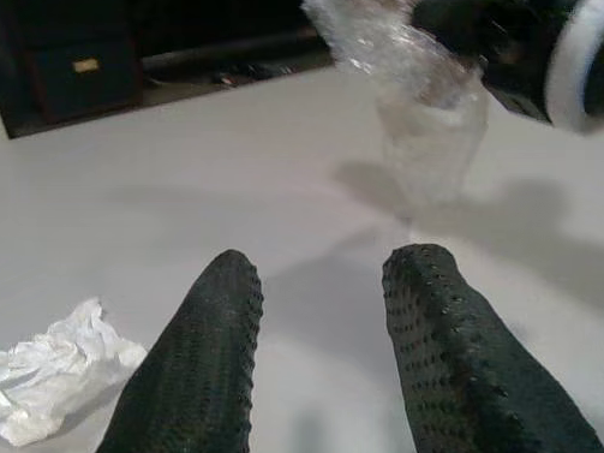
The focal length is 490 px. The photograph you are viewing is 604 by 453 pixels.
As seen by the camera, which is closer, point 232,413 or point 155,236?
point 232,413

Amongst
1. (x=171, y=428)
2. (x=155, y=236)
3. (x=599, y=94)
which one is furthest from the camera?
(x=155, y=236)

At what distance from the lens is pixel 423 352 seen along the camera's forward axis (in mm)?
76

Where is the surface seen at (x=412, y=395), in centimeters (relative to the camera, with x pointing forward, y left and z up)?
(8.1, -1.8, -2.8)

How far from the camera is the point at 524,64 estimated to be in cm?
21.1

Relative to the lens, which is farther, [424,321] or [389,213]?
[389,213]

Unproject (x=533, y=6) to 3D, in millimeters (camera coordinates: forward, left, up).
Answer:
(204, -95, 91)

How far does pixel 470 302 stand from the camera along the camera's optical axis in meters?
0.073

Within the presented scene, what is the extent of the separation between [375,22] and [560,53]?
3.94 inches

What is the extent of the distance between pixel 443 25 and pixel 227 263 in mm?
203

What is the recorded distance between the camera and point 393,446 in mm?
198

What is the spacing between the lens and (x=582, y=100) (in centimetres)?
20.0

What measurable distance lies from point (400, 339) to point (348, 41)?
0.218 meters

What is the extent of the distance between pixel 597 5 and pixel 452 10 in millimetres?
65

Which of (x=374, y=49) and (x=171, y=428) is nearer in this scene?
(x=171, y=428)

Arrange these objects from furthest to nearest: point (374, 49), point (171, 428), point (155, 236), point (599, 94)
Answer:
point (155, 236) > point (374, 49) > point (599, 94) > point (171, 428)

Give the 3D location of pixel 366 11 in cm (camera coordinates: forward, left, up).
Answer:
(26.4, -3.5, 11.6)

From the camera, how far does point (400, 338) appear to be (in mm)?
89

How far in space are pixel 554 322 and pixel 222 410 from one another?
0.812 ft

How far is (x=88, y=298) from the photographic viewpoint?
11.70 inches

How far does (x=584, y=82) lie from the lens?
0.195 m

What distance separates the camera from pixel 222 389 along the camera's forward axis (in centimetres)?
6.2

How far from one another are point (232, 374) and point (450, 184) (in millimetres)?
259
